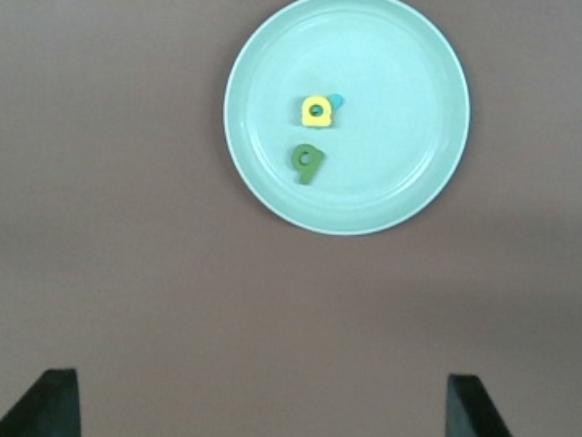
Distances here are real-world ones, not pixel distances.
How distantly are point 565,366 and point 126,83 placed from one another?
1.522 ft

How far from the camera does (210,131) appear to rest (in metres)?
0.54

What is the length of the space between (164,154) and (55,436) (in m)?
0.42

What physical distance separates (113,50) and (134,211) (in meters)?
0.14

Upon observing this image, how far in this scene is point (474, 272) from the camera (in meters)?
0.56

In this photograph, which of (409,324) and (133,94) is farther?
(409,324)

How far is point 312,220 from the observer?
53.4cm

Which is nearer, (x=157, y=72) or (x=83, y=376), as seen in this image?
(x=157, y=72)

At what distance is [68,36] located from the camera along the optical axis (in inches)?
20.48

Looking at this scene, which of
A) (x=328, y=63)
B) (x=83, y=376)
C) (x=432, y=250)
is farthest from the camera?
(x=83, y=376)

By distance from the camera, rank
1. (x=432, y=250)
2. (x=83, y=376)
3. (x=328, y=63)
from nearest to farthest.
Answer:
(x=328, y=63)
(x=432, y=250)
(x=83, y=376)

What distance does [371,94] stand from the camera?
0.51 metres

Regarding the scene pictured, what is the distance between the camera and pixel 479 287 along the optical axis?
0.56m

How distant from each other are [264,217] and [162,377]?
0.594 ft

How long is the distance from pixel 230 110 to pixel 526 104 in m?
0.25

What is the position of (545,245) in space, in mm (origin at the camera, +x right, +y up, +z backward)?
(223, -23, -545)

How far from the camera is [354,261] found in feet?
1.83

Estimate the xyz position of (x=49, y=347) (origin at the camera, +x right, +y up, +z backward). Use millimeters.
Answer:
(-222, -117, -595)

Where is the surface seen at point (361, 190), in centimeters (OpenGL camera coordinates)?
(6.0, 2.5, -53.5)

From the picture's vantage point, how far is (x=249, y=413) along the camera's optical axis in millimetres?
601

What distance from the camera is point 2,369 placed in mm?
603

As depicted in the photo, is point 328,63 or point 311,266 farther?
point 311,266

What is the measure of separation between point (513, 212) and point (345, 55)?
0.655 ft
